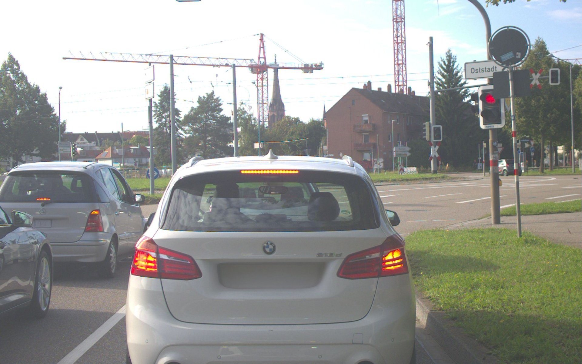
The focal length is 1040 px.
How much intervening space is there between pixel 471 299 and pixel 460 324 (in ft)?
4.17

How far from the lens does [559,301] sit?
31.9 feet

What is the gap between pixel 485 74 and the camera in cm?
2378

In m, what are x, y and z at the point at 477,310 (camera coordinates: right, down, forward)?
(1.74, 1.21, 9.59)

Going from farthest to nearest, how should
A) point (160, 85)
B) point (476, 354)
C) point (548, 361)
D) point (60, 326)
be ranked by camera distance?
point (160, 85) → point (60, 326) → point (476, 354) → point (548, 361)

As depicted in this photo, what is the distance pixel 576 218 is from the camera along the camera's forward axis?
80.7 ft

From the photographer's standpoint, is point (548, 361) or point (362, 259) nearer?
point (362, 259)

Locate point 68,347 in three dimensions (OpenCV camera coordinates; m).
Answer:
(-1.86, 1.42, 8.77)

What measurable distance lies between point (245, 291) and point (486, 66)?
18760 mm

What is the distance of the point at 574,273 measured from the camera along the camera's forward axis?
12032 mm

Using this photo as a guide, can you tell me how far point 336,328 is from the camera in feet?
19.2

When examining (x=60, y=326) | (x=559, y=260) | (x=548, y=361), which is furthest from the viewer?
(x=559, y=260)

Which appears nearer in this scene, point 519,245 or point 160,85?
point 519,245

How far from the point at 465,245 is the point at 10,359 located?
31.7 ft

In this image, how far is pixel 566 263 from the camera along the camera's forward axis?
43.0 ft

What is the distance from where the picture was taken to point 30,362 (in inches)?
314

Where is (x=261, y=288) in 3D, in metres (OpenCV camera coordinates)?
(-0.15, 0.60, 5.76)

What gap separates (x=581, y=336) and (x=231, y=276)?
11.3ft

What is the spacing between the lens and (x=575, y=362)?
695cm

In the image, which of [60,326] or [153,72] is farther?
[153,72]

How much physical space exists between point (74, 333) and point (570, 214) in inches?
755

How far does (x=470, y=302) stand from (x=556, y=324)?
62.9 inches

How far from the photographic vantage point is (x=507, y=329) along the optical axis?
8201mm
